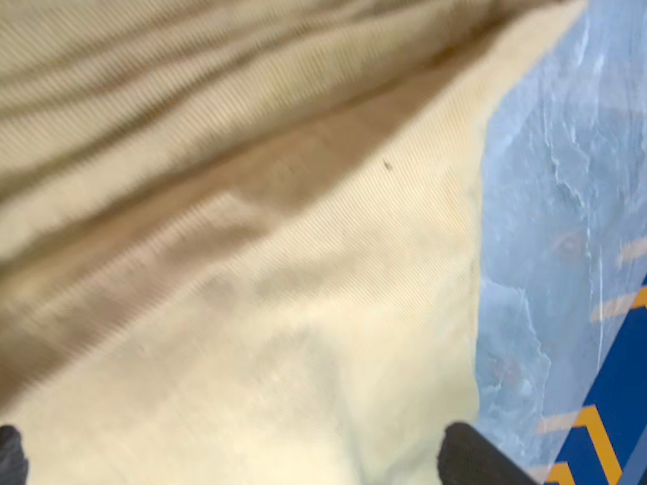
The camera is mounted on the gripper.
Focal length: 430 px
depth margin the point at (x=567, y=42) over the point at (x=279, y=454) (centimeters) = 9.1
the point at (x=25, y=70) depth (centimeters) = 9.2
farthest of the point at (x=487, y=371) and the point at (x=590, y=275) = point at (x=590, y=275)
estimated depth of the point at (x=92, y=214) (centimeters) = 11.2
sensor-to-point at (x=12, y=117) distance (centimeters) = 9.2
